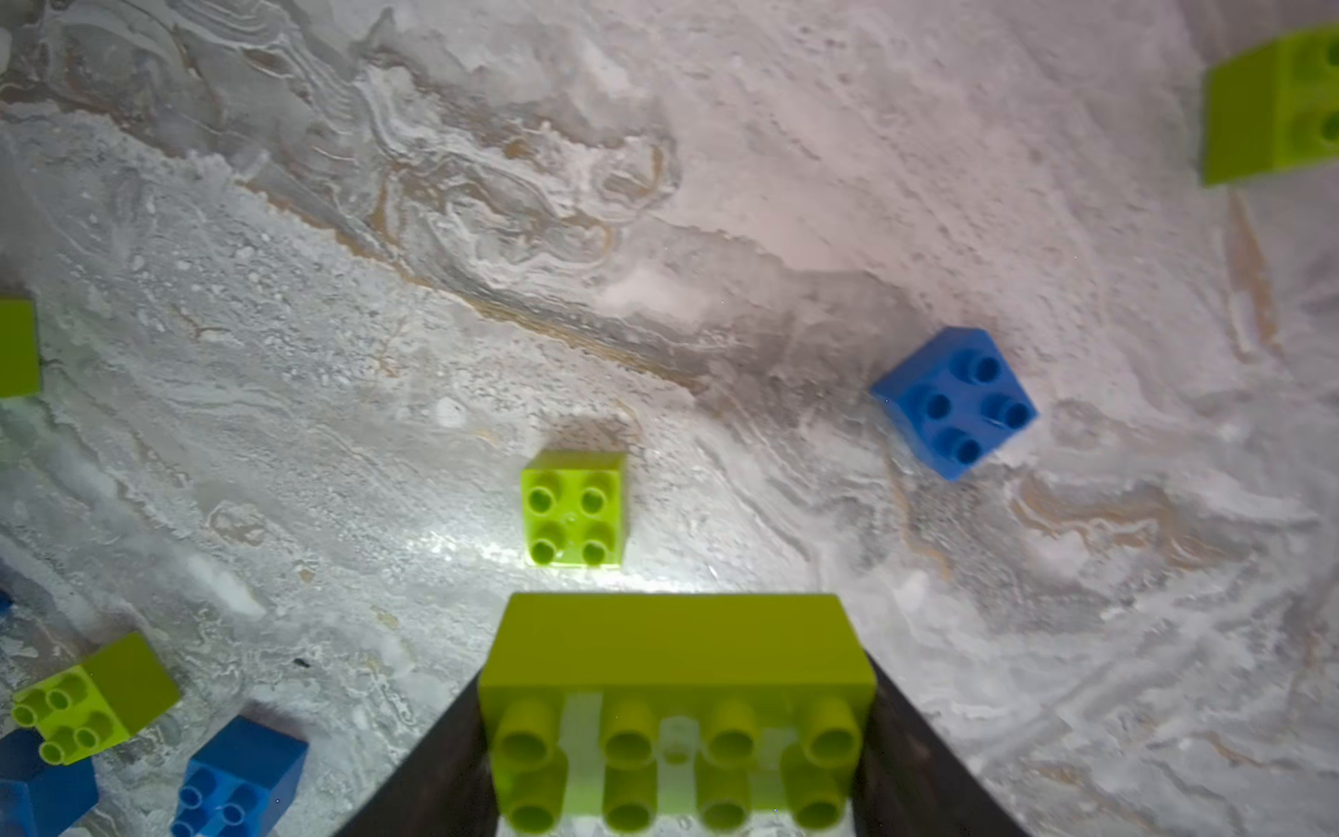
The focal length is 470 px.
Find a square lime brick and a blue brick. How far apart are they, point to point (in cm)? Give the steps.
Square lime brick: pixel (569, 480), depth ≈ 14.8 cm
Blue brick: pixel (955, 399), depth ≈ 13.6 cm
Difference in the image plane ≈ 11.7 cm
Depth difference = 14.8 − 13.6 = 1.2 cm
Distance = √(difference in the image plane² + depth difference²) = √(11.7² + 1.2²) = 11.8 cm
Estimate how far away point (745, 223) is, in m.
0.15
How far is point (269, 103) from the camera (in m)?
0.15
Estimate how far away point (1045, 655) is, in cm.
17.7
